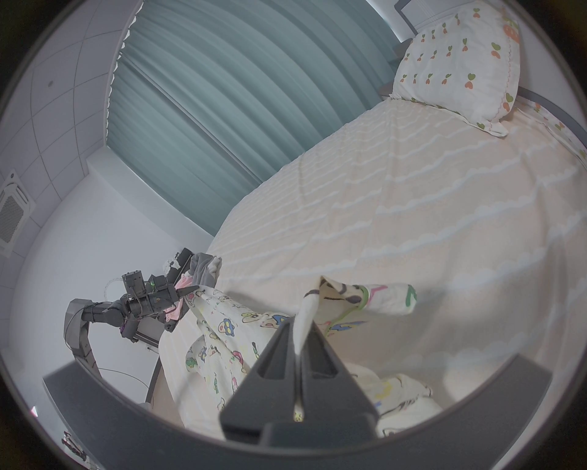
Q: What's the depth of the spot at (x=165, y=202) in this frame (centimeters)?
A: roughly 213.3 centimeters
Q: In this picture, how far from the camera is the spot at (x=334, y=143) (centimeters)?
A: roughly 69.2 centimeters
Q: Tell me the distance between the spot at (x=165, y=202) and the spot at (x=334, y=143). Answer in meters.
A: roughly 2.704 meters
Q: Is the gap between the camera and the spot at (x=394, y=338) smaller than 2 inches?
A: no
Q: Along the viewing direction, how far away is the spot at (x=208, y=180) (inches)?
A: roughly 68.0 inches
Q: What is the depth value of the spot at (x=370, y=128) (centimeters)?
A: roughly 51.8 centimeters
